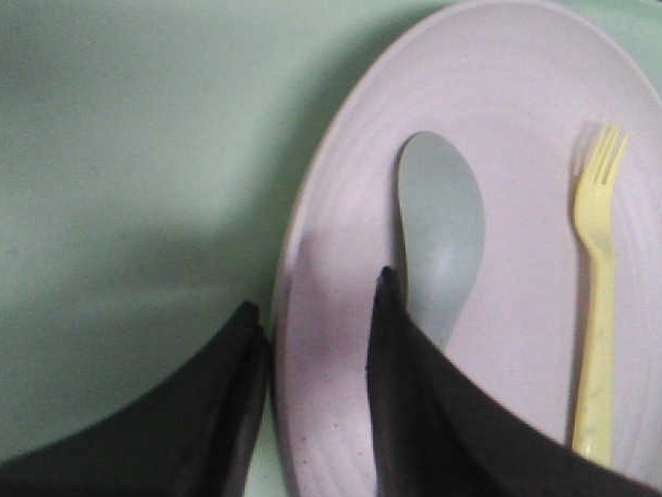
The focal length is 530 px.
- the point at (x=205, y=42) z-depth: 13.8 cm
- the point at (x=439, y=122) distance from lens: 18.3 cm
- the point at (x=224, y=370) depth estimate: 9.2 cm
